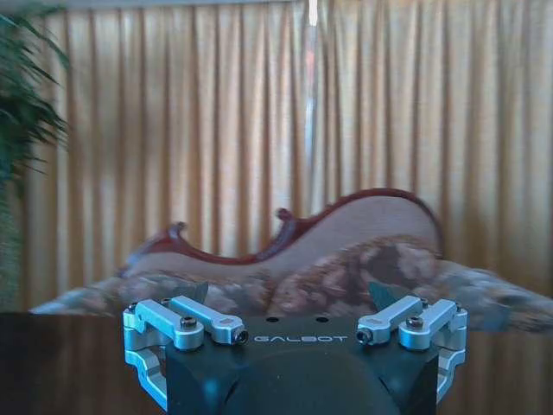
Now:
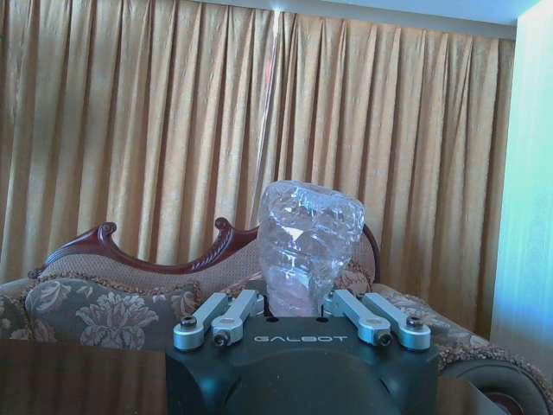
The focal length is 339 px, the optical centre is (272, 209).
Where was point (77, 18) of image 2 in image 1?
[129, 37]
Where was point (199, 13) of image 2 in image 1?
[237, 14]
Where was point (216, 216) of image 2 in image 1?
[273, 207]
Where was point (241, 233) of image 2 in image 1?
[302, 221]
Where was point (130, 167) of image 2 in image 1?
[189, 169]
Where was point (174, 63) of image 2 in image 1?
[219, 66]
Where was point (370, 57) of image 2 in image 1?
[412, 32]
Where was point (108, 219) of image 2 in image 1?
[173, 218]
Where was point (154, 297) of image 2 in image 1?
[230, 287]
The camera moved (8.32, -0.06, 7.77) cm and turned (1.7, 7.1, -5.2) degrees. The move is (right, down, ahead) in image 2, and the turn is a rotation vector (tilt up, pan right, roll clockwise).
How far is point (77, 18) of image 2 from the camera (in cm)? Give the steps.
Same point in image 1: (129, 37)
Lens distortion: small
Without the rotation = (129, 37) rotated by (-1.7, -7.1, 5.2) degrees = (96, 25)
Shift in x = 96 − 77 = 19 px
Pixels from centre = 96 − 272 = -176 px
Depth = (focal length × move right − pixels from centre × move ahead) / shift = (339 × 8.32 − (-176) × 7.77) / 19 = (2820.48 − (-1367.52)) / 19 = 4188 / 19 = 220.4 cm
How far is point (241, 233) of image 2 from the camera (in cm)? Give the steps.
Same point in image 1: (302, 221)
Lens distortion: small
Without the rotation = (302, 221) rotated by (-1.7, -7.1, 5.2) degrees = (258, 232)
Shift in x = 258 − 241 = 17 px
Pixels from centre = 258 − 272 = -14 px
Depth = (focal length × move right − pixels from centre × move ahead) / shift = (339 × 8.32 − (-14) × 7.77) / 17 = (2820.48 − (-108.78)) / 17 = 2929.26 / 17 = 172.3 cm
